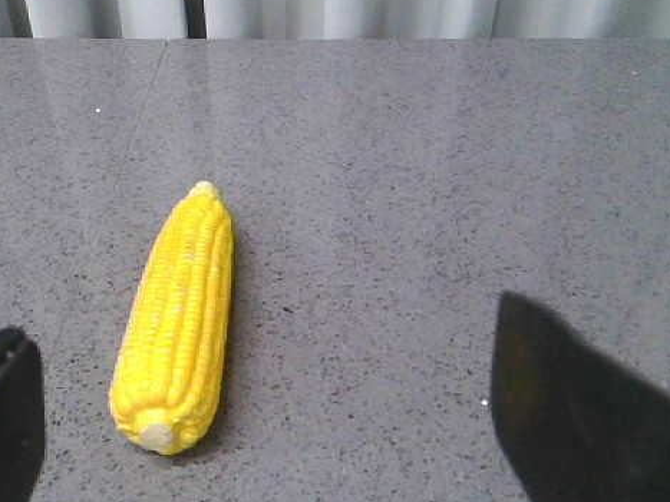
The camera's distance to the corn at (165, 389) comes out to thirty centimetres.
The corn at (165, 389) measures five centimetres across.
